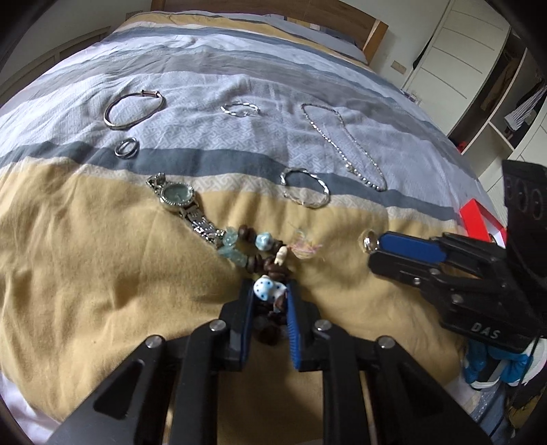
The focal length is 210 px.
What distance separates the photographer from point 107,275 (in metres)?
0.080

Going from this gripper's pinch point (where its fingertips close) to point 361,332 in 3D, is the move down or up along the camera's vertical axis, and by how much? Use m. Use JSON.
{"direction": "down", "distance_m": 0.023}

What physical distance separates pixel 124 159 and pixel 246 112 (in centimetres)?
12.4

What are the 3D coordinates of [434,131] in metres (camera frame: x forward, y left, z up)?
(0.483, -0.548, 0.329)

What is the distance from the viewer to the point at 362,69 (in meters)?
0.801

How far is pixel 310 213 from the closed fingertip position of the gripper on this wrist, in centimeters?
5.4

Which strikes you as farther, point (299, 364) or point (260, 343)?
point (260, 343)

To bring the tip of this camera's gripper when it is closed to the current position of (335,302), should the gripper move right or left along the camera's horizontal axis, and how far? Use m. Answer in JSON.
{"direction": "right", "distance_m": 0.037}

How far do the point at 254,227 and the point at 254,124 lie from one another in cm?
11.1

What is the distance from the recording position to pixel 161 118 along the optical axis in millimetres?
153

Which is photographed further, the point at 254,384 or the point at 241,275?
the point at 241,275

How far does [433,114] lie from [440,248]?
1.836 meters

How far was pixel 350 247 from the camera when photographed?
135mm

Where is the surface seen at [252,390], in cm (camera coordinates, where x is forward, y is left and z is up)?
(7.4, 0.8, -7.1)

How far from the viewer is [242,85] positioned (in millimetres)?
218

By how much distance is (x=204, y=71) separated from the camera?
229 millimetres

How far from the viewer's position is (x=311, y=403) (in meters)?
0.074

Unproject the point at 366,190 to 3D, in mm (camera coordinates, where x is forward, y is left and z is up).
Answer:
(175, -87, 36)

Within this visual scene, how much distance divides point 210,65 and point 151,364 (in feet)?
1.218

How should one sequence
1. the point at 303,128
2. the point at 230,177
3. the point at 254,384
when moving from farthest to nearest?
1. the point at 303,128
2. the point at 230,177
3. the point at 254,384

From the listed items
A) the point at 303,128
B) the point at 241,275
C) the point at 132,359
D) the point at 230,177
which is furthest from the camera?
the point at 303,128

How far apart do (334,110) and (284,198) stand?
0.216m

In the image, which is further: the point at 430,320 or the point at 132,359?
the point at 430,320

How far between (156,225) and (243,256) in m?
0.052

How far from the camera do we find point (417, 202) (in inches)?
7.76

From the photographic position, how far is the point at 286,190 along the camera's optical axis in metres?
0.143

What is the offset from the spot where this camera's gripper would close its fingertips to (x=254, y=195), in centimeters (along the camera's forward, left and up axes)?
(0.2, 1.0, 5.7)
